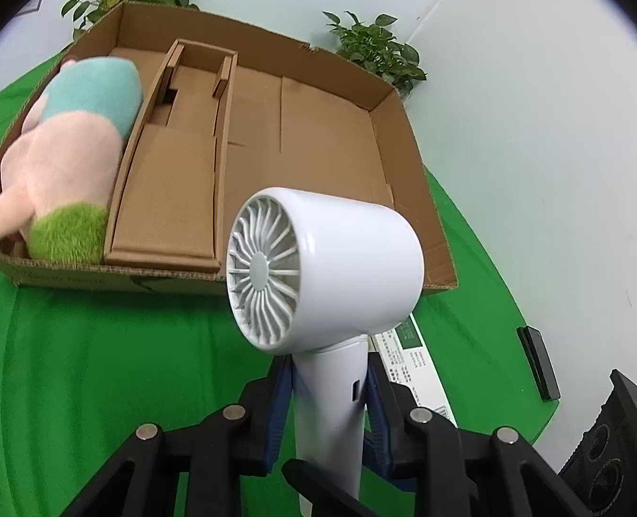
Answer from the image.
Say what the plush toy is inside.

an open cardboard box

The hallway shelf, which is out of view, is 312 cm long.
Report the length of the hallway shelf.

The hallway shelf is 312 cm long.

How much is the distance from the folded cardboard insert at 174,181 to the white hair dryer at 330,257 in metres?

0.169 m

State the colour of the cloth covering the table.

The cloth is bright green.

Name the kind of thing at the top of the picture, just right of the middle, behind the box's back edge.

a leafy plant

